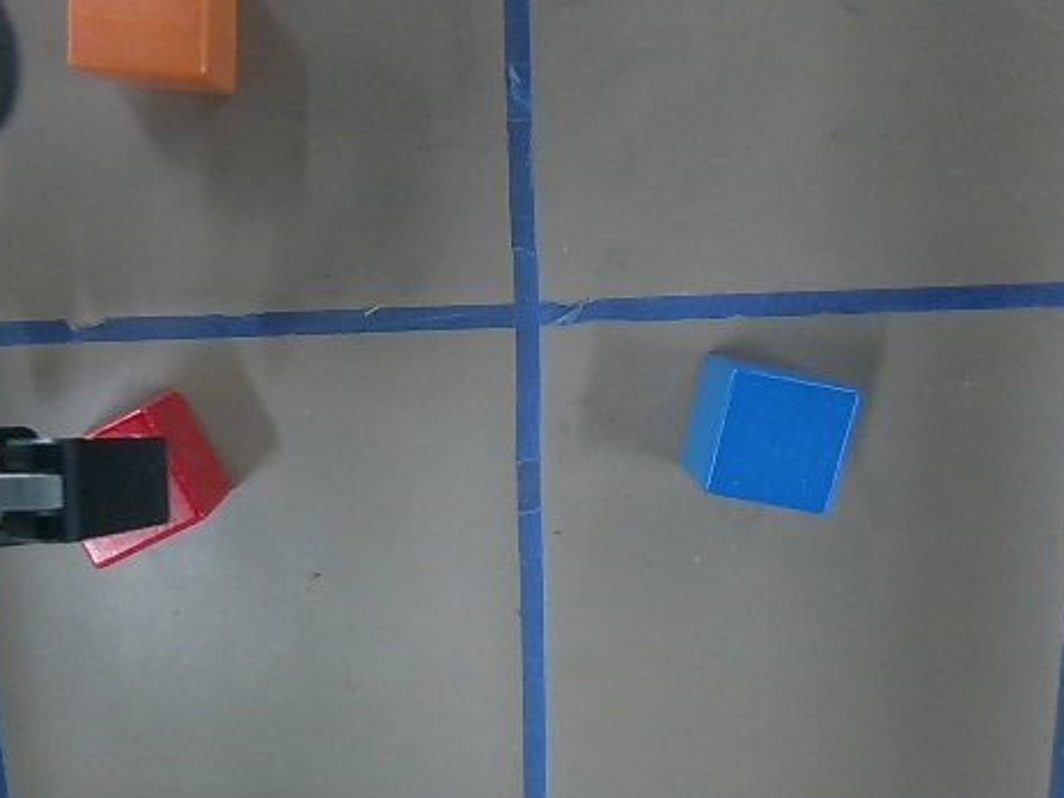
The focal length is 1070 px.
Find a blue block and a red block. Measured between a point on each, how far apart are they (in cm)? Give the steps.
Blue block: at (769, 427), depth ~ 39.6 cm
Red block: at (193, 471), depth ~ 41.9 cm
Gap in the image plane ~ 22.0 cm
Depth gap = 41.9 - 39.6 = 2.3 cm
Straight-line distance = sqrt(gap in the image plane**2 + depth gap**2) = sqrt(22.0**2 + 2.3**2) = 22.1 cm
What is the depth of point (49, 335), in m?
0.44
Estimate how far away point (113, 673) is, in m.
0.47
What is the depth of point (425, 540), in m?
0.46
